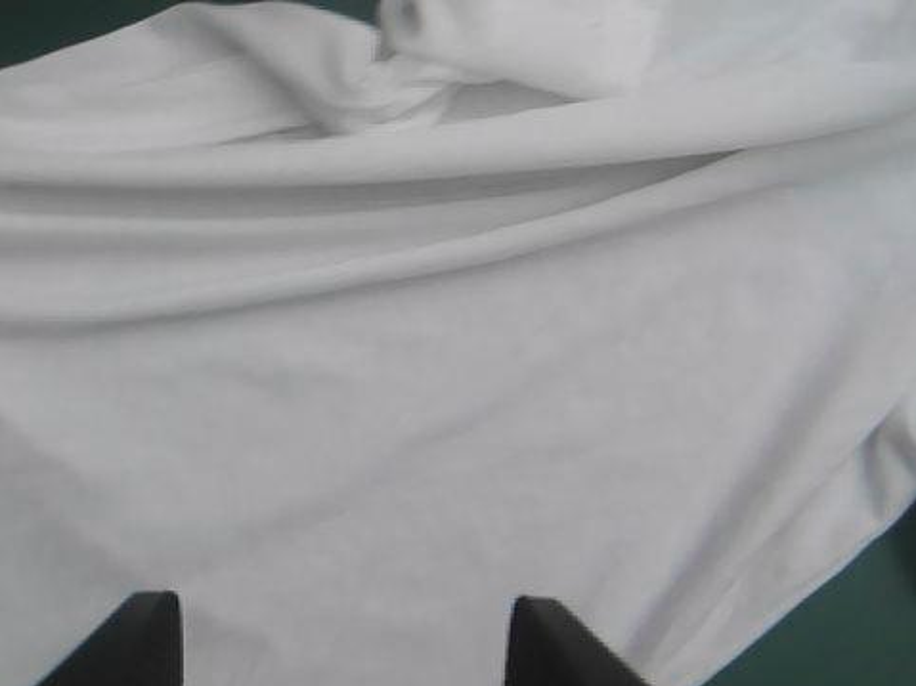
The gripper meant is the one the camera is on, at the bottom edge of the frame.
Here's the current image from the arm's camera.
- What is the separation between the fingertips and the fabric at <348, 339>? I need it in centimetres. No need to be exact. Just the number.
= 22
